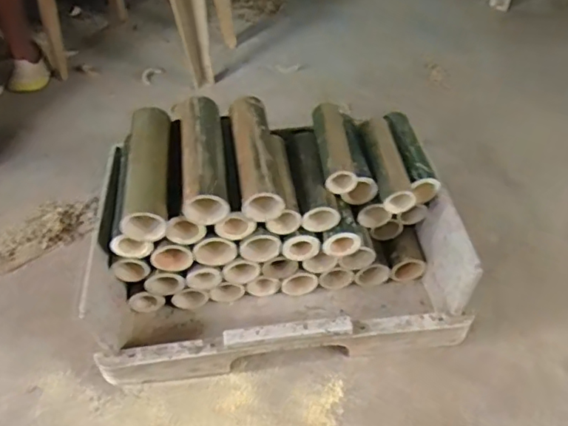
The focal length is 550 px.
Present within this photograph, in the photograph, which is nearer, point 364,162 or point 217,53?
point 364,162

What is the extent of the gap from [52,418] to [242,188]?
1.555 ft

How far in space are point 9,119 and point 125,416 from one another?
2.904 ft

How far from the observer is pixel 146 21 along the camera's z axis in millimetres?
1728

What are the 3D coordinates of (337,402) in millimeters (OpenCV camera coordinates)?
(85, 300, 876)

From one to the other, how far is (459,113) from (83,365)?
3.512 ft

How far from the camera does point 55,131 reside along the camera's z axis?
143.3cm

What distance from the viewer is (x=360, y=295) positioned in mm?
1003

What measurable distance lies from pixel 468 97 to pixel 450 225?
0.697 m

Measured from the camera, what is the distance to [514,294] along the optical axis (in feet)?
3.292

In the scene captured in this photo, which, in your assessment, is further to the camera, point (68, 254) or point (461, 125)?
point (461, 125)

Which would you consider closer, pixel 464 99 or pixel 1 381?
pixel 1 381

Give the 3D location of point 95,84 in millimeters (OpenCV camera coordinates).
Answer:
(-518, -353, 1514)

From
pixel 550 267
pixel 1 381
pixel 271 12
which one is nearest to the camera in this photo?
pixel 1 381

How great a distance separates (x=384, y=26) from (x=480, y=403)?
118.9cm

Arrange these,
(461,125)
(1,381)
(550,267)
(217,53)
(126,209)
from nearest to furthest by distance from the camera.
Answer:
(126,209), (1,381), (550,267), (461,125), (217,53)

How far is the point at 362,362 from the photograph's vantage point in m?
0.917

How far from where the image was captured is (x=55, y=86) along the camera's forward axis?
4.827 feet

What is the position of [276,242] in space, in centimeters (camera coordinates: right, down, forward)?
(-1.3, 4.7, 89.8)

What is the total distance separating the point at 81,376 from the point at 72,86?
875 millimetres

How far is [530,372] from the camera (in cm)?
91.6

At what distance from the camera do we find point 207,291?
0.969 m

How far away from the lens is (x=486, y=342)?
3.078 ft
